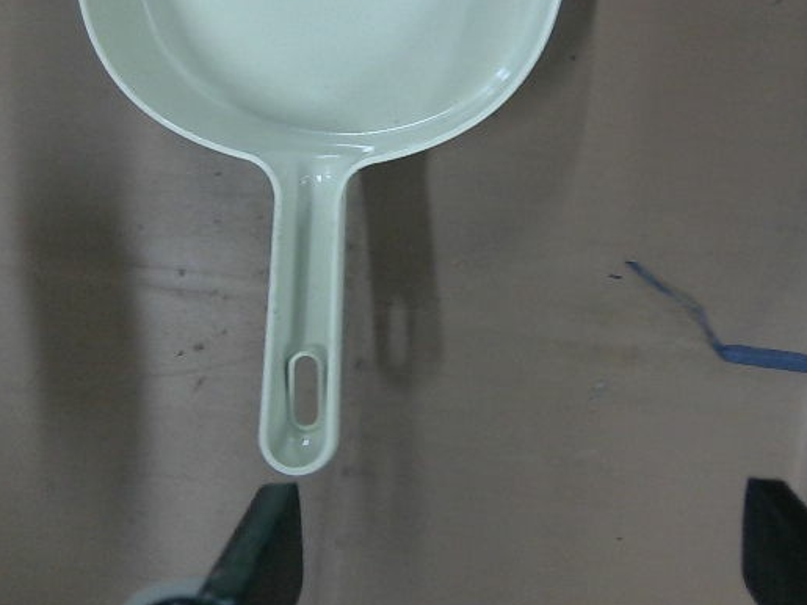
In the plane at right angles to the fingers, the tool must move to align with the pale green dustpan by 0.087 m left and 0.144 m up.
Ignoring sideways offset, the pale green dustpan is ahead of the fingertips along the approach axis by 0.223 m.
